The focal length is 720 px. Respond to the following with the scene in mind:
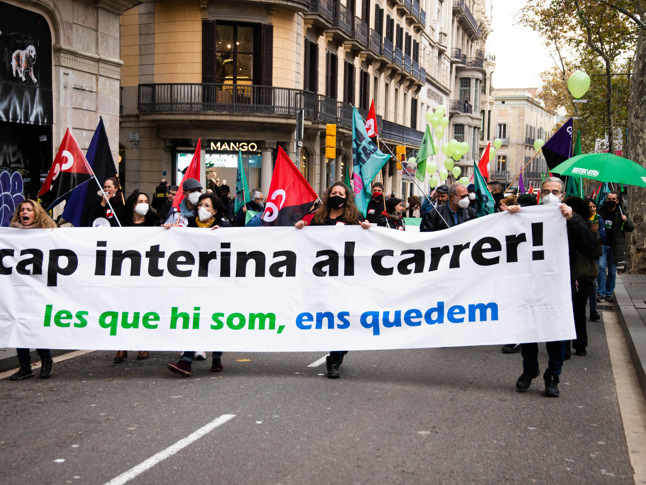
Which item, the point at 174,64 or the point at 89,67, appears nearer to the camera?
the point at 89,67

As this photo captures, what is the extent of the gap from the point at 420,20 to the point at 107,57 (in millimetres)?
34502

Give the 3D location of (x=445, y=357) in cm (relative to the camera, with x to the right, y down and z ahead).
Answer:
(132, 124, 783)

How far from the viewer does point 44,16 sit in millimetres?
14776

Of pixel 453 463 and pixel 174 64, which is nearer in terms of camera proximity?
pixel 453 463

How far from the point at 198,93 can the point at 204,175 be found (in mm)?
3248

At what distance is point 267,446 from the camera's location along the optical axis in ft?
15.5

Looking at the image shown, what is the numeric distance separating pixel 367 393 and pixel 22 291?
3334 mm

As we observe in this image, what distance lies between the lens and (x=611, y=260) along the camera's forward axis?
38.5 ft

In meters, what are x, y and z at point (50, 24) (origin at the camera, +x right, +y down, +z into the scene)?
(-5.68, -4.54, 14.96)

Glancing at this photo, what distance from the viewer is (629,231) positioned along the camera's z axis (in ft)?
37.5

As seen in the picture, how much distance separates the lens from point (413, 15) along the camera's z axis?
148 ft

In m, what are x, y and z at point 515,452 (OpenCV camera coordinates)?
(1.26, 1.37, 4.77)

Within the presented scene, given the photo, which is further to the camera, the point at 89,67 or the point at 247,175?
the point at 247,175

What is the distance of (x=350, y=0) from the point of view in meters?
33.3

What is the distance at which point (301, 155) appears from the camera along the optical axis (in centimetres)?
3024

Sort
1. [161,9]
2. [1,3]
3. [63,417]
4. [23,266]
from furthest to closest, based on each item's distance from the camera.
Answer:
[161,9], [1,3], [23,266], [63,417]

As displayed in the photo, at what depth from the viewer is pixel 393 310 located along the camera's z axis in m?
6.71

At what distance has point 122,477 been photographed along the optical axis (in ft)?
13.6

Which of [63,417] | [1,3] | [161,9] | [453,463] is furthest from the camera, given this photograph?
[161,9]

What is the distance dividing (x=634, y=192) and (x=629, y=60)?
17.8m

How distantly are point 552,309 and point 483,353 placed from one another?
1.87 meters

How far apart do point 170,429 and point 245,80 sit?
2318 centimetres
